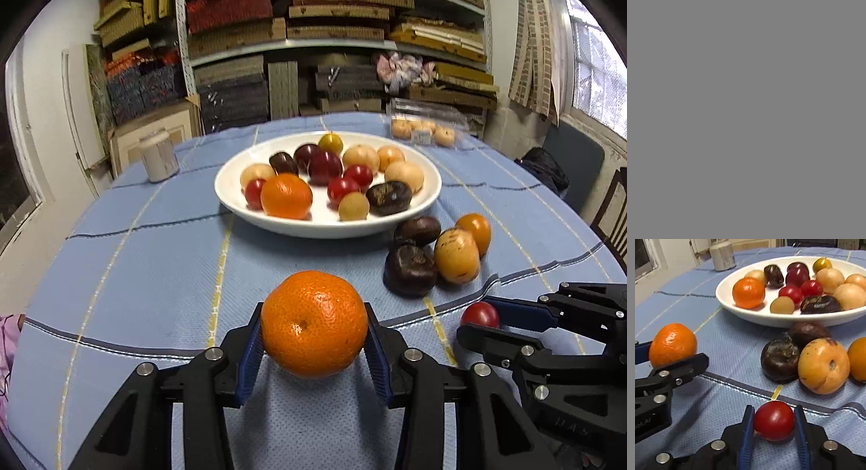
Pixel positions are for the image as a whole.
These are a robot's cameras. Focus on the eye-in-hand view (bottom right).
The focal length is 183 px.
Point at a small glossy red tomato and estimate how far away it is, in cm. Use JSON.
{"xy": [773, 421], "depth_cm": 10.9}
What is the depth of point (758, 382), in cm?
17.0
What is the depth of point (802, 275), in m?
0.247
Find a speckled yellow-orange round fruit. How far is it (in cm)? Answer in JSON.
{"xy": [823, 366], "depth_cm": 13.2}
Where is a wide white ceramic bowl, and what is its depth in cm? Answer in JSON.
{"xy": [752, 315], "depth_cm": 18.3}
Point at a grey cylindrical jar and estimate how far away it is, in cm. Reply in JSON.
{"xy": [722, 256], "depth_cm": 42.4}
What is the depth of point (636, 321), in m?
0.330
